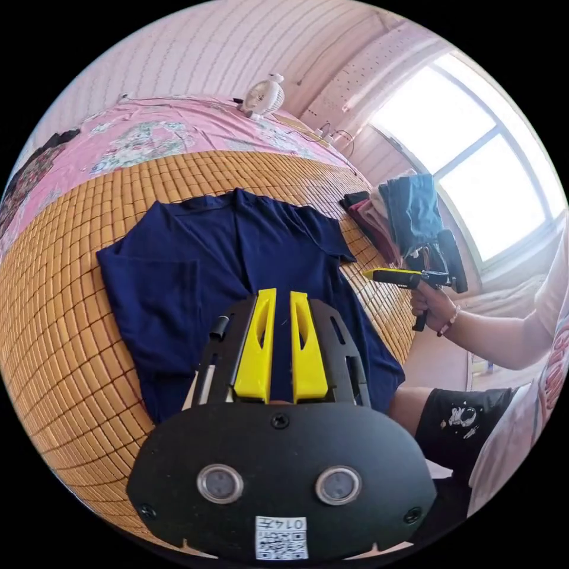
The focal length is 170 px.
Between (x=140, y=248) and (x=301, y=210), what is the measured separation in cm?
33.6

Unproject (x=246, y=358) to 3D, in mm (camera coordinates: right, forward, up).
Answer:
(-19, 73, -31)

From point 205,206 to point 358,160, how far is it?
155.3 cm

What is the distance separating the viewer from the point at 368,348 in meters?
0.32

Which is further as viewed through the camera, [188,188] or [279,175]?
[279,175]

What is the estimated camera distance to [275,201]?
337 millimetres

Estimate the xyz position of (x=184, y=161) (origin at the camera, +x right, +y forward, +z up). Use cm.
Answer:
(-24.4, 27.7, 30.4)

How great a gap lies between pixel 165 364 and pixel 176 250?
0.514ft

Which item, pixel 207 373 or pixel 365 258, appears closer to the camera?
pixel 207 373

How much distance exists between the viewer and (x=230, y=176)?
321 millimetres

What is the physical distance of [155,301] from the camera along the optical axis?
174 mm

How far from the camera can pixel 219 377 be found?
2.48 inches

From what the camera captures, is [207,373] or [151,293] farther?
[151,293]

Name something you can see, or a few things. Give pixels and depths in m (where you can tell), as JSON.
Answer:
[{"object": "bamboo mat", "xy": [65, 332]}, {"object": "pink floral sheet", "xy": [148, 131]}, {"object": "white fan", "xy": [264, 98]}, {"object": "navy short sleeve shirt", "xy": [237, 267], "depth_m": 0.257}]

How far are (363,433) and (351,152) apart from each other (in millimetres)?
1789

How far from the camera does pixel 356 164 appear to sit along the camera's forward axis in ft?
3.86

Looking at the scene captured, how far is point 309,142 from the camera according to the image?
2.305ft

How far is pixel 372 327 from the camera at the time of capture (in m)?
0.34
